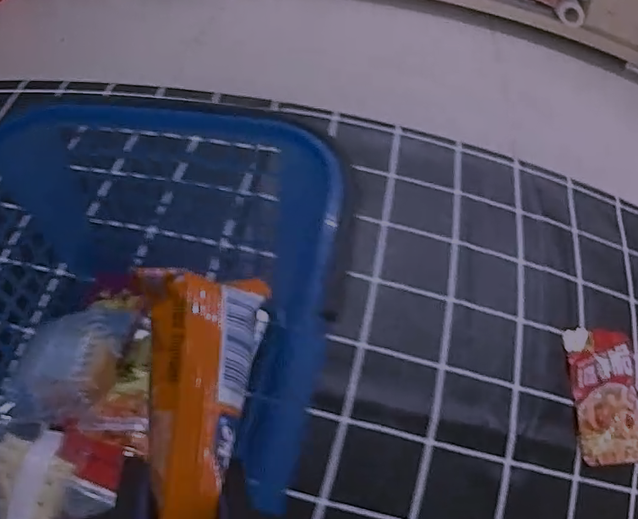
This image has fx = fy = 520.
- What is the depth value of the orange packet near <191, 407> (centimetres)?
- The depth of the orange packet near <191, 407> is 10.7 cm.
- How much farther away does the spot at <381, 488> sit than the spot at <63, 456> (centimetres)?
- In this image, the spot at <381, 488> is behind the spot at <63, 456> by roughly 5.3 cm.
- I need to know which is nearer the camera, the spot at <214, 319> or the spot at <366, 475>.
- Of the spot at <214, 319> and the spot at <366, 475>, the camera is closer to the spot at <214, 319>.
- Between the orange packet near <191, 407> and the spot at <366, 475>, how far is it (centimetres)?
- Going straight from the spot at <366, 475> to the orange packet near <191, 407> covers 17.6 cm.
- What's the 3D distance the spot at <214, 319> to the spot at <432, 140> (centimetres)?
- The spot at <214, 319> and the spot at <432, 140> are 32.3 cm apart.
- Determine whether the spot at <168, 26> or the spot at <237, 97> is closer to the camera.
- Checking the spot at <168, 26> against the spot at <237, 97>, the one with less depth is the spot at <237, 97>.
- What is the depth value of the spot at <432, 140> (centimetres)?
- Looking through the camera, the spot at <432, 140> is about 40.1 cm away.
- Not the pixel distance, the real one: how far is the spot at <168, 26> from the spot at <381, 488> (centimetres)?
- Straight-line distance, the spot at <168, 26> to the spot at <381, 488>: 131.2 cm.
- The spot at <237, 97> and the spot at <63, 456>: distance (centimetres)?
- A string stretched from the spot at <237, 97> to the spot at <63, 456> would measure 31.4 cm.
